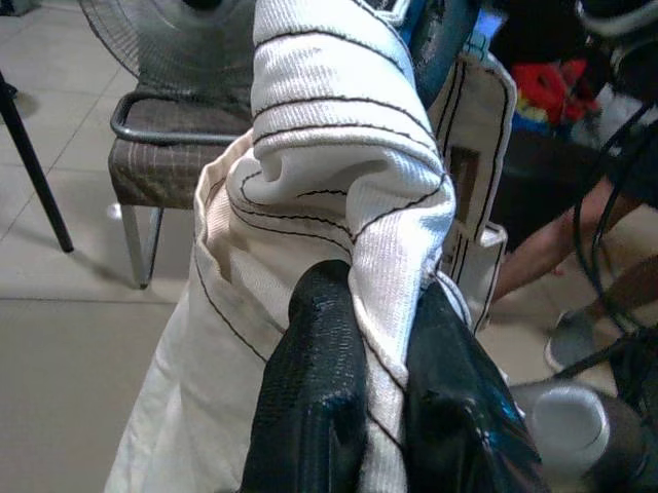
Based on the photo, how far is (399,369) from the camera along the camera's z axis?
0.206ft

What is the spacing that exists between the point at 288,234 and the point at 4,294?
44.64 inches

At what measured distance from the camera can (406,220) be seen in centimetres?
6.9

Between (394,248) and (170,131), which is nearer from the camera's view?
(394,248)

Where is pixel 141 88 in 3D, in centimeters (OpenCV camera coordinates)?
(-44.9, -38.0, 96.9)

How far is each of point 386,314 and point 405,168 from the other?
2.5 cm

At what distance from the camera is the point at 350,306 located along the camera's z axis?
0.068m

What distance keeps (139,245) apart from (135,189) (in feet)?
0.525

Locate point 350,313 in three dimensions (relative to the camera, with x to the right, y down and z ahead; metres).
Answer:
(0.003, 0.010, 0.066)

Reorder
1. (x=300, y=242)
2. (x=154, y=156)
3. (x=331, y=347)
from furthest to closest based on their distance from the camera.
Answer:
(x=154, y=156)
(x=300, y=242)
(x=331, y=347)

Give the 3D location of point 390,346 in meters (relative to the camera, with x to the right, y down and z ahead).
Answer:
(0.009, 0.015, 0.064)

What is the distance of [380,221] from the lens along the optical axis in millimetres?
70

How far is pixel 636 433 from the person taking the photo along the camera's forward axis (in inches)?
12.50

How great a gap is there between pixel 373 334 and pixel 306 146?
34mm

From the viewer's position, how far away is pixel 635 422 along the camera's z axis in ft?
1.066

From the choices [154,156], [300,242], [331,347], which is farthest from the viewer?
[154,156]

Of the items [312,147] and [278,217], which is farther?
[278,217]

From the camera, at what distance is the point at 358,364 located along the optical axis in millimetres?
59

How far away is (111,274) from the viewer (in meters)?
1.038

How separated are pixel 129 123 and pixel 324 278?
3.083 feet

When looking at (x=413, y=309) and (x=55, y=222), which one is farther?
(x=55, y=222)

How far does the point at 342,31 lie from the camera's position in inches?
2.99

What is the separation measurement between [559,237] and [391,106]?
3.451 ft
